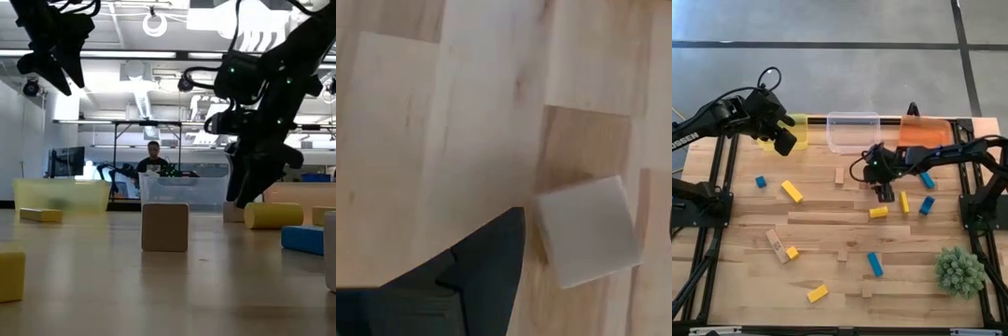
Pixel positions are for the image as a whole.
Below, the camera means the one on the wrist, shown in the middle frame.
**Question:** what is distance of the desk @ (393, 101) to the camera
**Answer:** 137 mm.

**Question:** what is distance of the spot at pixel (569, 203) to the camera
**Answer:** 105 mm.

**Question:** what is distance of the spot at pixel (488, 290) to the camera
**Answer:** 75 mm.

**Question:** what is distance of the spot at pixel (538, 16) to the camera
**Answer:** 137 mm.

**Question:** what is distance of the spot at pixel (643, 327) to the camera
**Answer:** 129 mm.

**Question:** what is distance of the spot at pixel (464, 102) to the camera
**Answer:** 136 mm.

